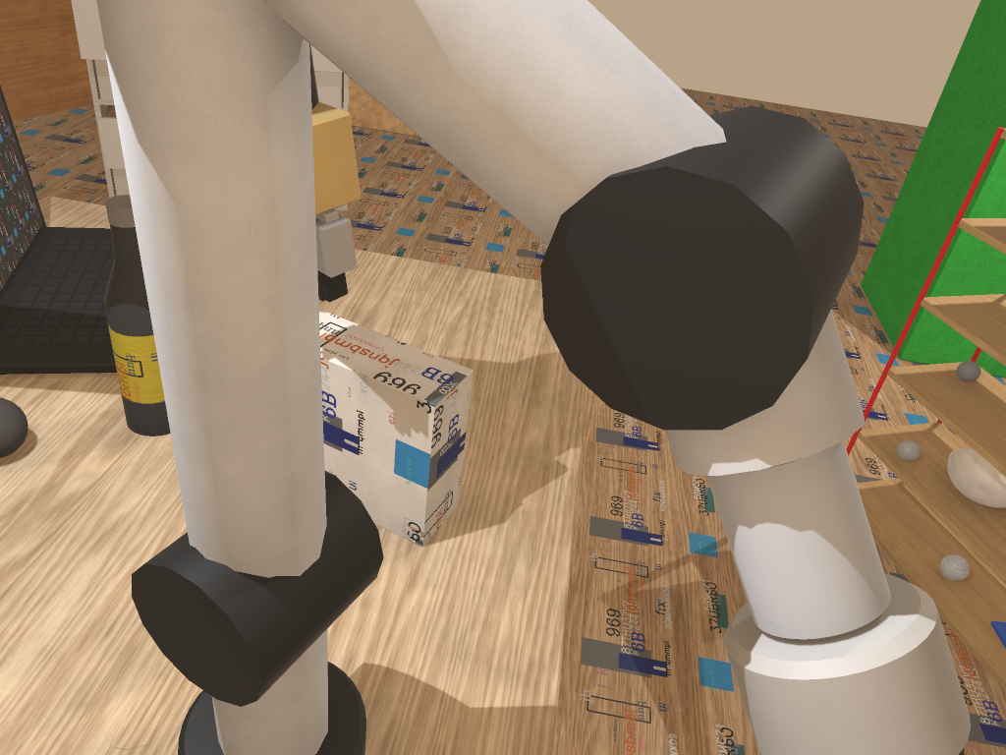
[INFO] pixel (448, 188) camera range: 3033 mm
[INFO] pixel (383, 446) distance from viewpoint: 657 mm
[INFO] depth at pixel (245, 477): 346 mm
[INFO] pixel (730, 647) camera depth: 299 mm
